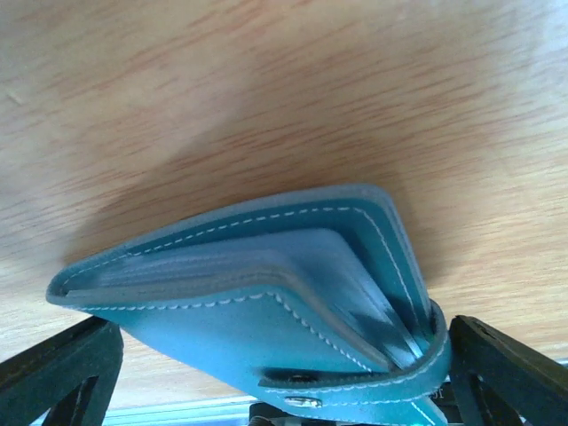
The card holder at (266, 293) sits 4.0 centimetres from the gripper's fingertips.
